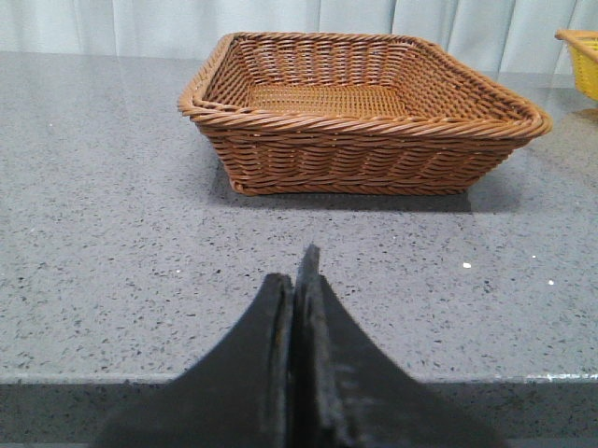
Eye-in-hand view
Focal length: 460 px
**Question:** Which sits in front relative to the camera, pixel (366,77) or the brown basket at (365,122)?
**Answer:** the brown basket at (365,122)

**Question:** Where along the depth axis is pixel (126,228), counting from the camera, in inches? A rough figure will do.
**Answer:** 11 inches

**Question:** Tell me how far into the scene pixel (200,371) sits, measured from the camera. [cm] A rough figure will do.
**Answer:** 7 centimetres

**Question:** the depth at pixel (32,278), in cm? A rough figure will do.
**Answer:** 23 centimetres

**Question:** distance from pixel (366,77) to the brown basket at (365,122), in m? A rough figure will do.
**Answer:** 0.32 metres

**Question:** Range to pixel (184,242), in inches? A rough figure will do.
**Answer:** 11 inches

